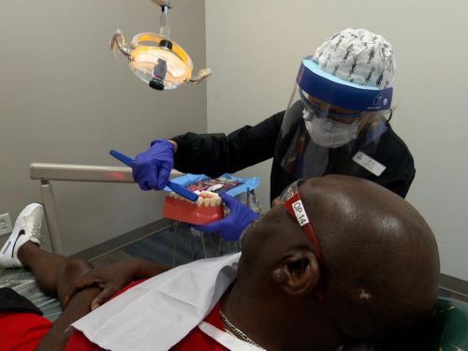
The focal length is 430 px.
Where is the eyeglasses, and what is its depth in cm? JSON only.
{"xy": [304, 224], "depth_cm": 65.2}
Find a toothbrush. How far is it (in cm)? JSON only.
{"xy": [169, 183], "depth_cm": 108.2}
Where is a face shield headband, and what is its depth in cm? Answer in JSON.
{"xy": [341, 90], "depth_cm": 81.0}
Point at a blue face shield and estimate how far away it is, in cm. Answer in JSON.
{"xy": [329, 124], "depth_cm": 90.3}
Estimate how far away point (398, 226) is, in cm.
60.2
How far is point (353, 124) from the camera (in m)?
0.889
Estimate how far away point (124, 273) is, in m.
0.975
